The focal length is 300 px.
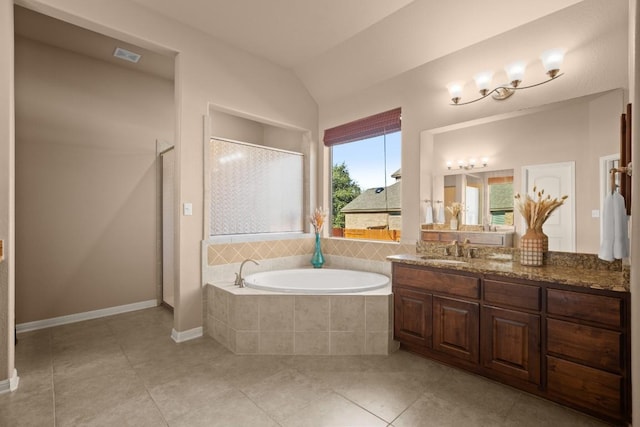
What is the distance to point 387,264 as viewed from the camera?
3.32m

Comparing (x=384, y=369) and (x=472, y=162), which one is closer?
(x=384, y=369)

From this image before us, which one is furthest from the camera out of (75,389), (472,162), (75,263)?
(75,263)

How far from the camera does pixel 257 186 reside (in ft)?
11.8

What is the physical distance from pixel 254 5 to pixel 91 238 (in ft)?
9.96

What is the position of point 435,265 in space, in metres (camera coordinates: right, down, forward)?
(0.91, 0.41, 2.38)

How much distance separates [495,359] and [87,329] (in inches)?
147

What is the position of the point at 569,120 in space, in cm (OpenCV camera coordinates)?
(185, -69, 224)

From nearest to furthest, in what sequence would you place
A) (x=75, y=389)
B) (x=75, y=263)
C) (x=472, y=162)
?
(x=75, y=389)
(x=472, y=162)
(x=75, y=263)

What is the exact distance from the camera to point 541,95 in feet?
7.65

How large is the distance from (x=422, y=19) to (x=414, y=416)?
314 centimetres

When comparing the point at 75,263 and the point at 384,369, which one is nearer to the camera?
the point at 384,369

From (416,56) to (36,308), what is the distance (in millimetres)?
4638

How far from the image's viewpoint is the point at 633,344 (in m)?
1.46

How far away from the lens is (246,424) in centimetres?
169

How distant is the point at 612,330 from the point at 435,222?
1.51m

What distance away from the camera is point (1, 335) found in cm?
200

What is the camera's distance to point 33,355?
2.51m

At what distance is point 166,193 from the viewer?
3.86 m

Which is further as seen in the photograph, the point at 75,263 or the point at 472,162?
the point at 75,263

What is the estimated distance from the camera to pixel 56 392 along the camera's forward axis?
6.57 feet

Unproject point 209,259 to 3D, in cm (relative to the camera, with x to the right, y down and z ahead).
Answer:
(-112, 47, 307)

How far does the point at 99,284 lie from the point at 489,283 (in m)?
3.99
